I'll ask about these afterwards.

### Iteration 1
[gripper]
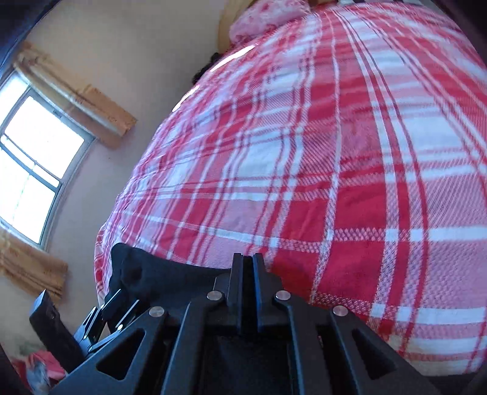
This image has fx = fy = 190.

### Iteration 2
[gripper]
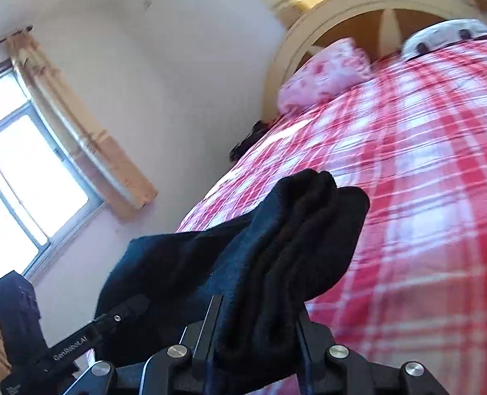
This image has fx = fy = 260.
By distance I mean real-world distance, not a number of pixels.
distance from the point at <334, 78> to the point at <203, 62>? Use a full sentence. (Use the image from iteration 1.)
The estimated distance from the point at <203, 62> to the point at <334, 78> is 74.5 in.
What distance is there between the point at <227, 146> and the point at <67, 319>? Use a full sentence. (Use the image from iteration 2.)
The point at <227, 146> and the point at <67, 319> are 72.9 in apart.
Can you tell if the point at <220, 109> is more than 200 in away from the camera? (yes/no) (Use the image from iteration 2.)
No.
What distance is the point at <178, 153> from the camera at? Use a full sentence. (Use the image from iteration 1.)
The camera sees the point at <178, 153> at a depth of 15.5 in.
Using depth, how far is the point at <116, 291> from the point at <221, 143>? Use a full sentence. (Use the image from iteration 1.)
A straight line from the point at <116, 291> to the point at <221, 143> would be 12.4 in long.
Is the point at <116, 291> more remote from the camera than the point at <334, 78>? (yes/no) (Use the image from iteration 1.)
Yes.
